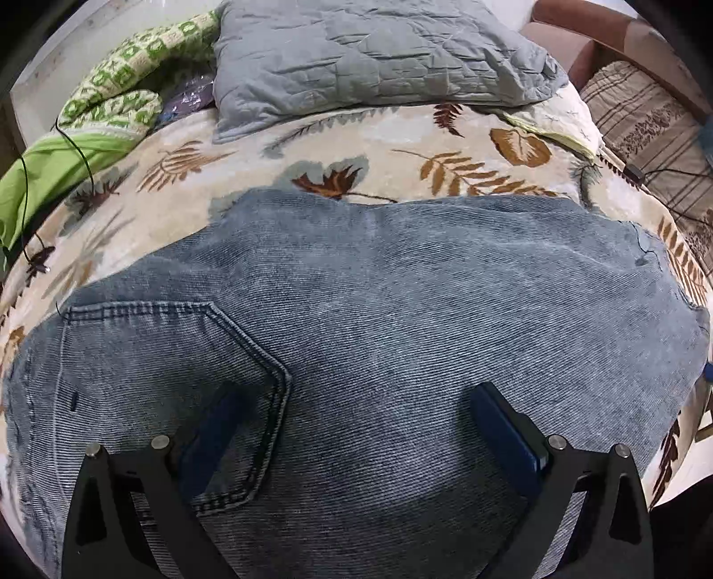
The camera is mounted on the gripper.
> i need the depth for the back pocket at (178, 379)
9.9 cm
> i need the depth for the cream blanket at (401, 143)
26.5 cm
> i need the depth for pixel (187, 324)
11.2 cm
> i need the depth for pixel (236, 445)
10.0 cm
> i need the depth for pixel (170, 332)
10.9 cm
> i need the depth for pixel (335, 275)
13.2 cm
